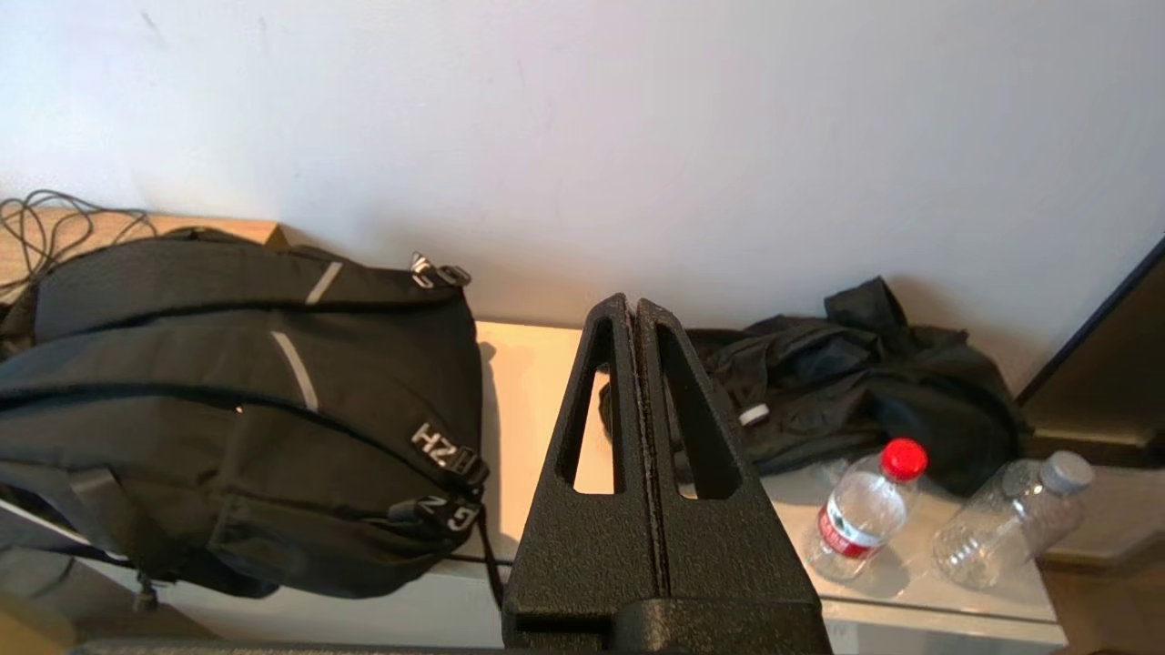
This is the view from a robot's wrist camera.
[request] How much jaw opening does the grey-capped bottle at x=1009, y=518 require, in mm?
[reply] 81
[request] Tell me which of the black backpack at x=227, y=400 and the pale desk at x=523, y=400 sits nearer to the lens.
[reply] black backpack
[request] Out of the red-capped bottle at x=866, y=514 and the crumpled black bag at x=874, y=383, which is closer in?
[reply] red-capped bottle
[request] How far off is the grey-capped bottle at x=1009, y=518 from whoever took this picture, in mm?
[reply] 540
